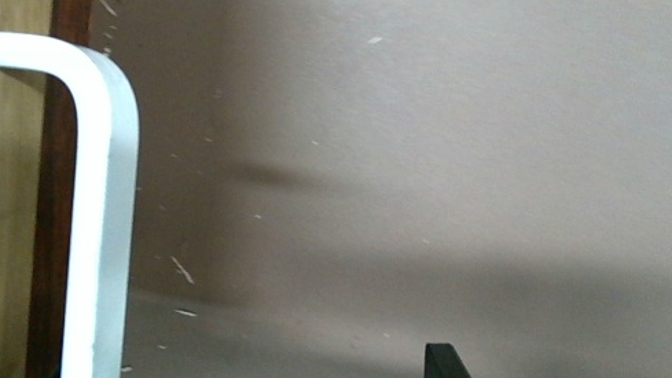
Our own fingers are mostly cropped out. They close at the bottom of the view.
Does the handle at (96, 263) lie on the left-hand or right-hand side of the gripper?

Left

